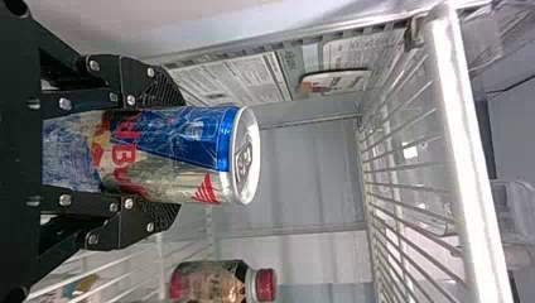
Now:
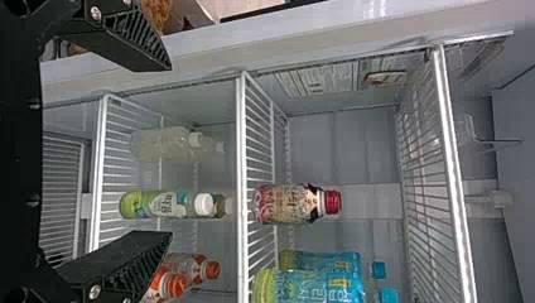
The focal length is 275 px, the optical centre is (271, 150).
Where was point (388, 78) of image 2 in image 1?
[338, 82]
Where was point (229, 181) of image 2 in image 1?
hidden
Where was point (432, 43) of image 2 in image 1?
[420, 9]
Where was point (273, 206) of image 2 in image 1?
out of view
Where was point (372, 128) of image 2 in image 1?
[326, 149]
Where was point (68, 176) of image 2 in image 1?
out of view
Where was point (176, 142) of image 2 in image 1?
out of view
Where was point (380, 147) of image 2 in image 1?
[337, 176]
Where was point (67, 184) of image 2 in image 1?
out of view
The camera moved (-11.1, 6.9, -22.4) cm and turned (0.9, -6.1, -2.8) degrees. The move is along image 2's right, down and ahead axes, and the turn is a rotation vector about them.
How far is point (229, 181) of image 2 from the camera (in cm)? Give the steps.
Same point in image 1: hidden, so can't triangulate
Depth ≈ 79.9 cm
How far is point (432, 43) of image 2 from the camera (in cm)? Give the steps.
Same point in image 1: (420, 9)
Lens distortion: small
With the camera's turn undone = (420, 9) rotated by (-0.9, 6.1, 2.8) degrees = (466, 14)
Disparity in x = 466 − 432 = 34 px
Pixels from centre = 466 − 271 = 195 px
Depth = (focal length × move right − pixels from centre × move ahead) ÷ disparity = (275 × (-11.1) − 195 × (-22.4)) ÷ 34 = (-3052.5 − (-4368)) ÷ 34 = 1315.5 ÷ 34 = 38.7 cm
